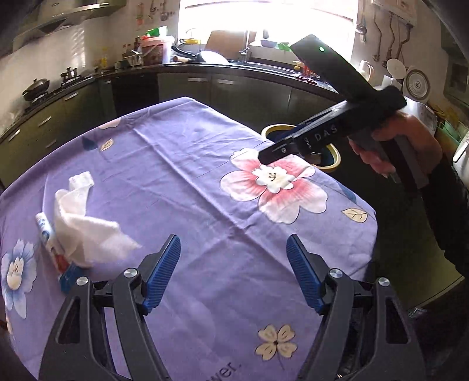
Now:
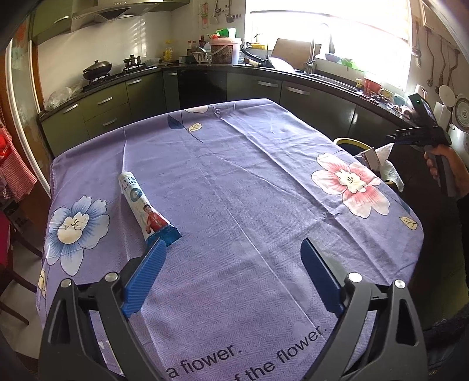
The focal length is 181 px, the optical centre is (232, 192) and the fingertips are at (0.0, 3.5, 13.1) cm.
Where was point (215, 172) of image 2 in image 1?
[115, 197]
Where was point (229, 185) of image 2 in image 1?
[125, 210]
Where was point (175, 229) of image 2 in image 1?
[76, 269]
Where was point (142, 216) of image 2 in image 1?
[53, 258]
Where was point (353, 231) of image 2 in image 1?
[272, 244]
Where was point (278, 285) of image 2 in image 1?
[176, 322]
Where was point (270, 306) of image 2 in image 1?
[171, 344]
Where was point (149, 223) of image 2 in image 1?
[57, 265]
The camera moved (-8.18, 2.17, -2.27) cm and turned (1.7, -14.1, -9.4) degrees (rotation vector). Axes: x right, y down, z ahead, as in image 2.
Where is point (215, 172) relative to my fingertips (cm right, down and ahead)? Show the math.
Same point in image 1: (115, 197)
Lens distortion: too large to triangulate
Depth: about 27.4 cm
Right of the camera = (x - centre x) * depth / focal length = (215 - 232) * 27.4 / 181 = -2.6 cm
Down from the camera = (y - centre y) * depth / focal length = (172 - 192) * 27.4 / 181 = -3.0 cm
From the fingertips = (right, down, depth) - fingertips = (-2.6, -3.0, 27.4) - (0.0, 3.5, 13.1) = (-2.6, -6.5, 14.3) cm
Between the fingers? no
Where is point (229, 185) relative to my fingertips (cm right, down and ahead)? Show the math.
Same point in image 1: (125, 210)
Lens distortion: too large to triangulate
Depth: about 25.4 cm
Right of the camera = (x - centre x) * depth / focal length = (229 - 232) * 25.4 / 181 = -0.4 cm
Down from the camera = (y - centre y) * depth / focal length = (185 - 192) * 25.4 / 181 = -1.0 cm
From the fingertips = (right, down, depth) - fingertips = (-0.4, -1.0, 25.4) - (0.0, 3.5, 13.1) = (-0.4, -4.5, 12.3) cm
Between the fingers? no
